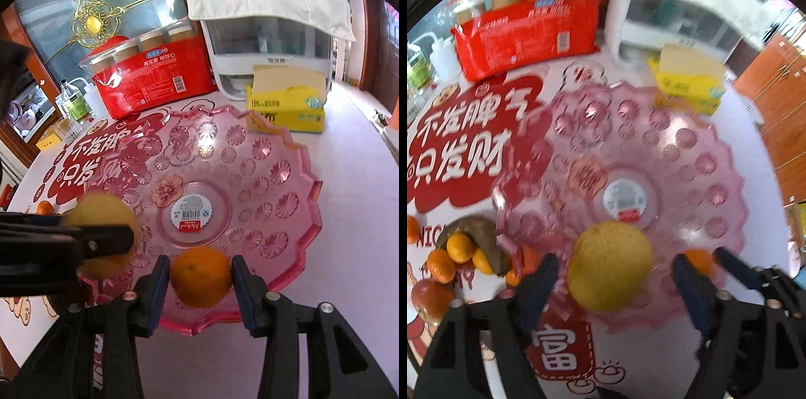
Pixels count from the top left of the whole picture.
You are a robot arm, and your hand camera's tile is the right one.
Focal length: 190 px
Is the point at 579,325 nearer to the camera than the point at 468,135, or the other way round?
point at 579,325
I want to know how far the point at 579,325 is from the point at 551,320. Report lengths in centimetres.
3.4
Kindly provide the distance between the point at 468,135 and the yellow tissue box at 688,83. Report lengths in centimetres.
37.4
